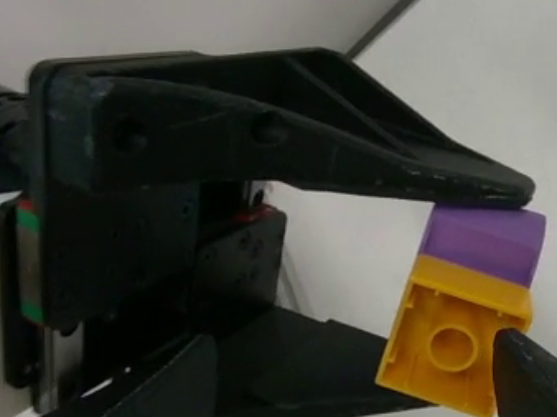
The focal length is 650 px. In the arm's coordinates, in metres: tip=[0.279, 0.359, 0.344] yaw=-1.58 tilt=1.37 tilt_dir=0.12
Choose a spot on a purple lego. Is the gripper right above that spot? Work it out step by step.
Purple lego: at (496, 243)
Spot straight below the gripper: (418, 374)
Error right in the image ≈ 0.025 m
Error up in the image ≈ 0.032 m
Image right, in the arm's axes = (cos(yaw), sin(yaw)) = (cos(-1.58), sin(-1.58)) = (-0.009, -1.000)
Image up, in the arm's axes = (-sin(yaw), cos(yaw)) = (1.000, -0.009)
Move = error right × image right + error up × image up = 0.025 × (-0.009, -1.000) + 0.032 × (1.000, -0.009) = (0.032, -0.025) m
Target = tip + move = (0.279, 0.359) + (0.032, -0.025) = (0.311, 0.334) m
Distance to move = √(0.032² + (-0.025)²) = 0.041 m
Lined up (within 0.02 m)? 0.041 ≥ 0.02, so no
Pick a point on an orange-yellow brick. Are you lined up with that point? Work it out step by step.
Orange-yellow brick: at (452, 312)
Spot straight below the gripper: (418, 374)
Error right in the image ≈ 0.013 m
Error up in the image ≈ 0.013 m
Image right, in the arm's axes = (cos(yaw), sin(yaw)) = (cos(-1.58), sin(-1.58)) = (-0.009, -1.000)
Image up, in the arm's axes = (-sin(yaw), cos(yaw)) = (1.000, -0.009)
Move = error right × image right + error up × image up = 0.013 × (-0.009, -1.000) + 0.013 × (1.000, -0.009) = (0.013, -0.013) m
Target = tip + move = (0.279, 0.359) + (0.013, -0.013) = (0.292, 0.346) m
Distance to move = √(0.013² + (-0.013)²) = 0.018 m
Lined up (within 0.02 m)? 0.018 < 0.02, so yes
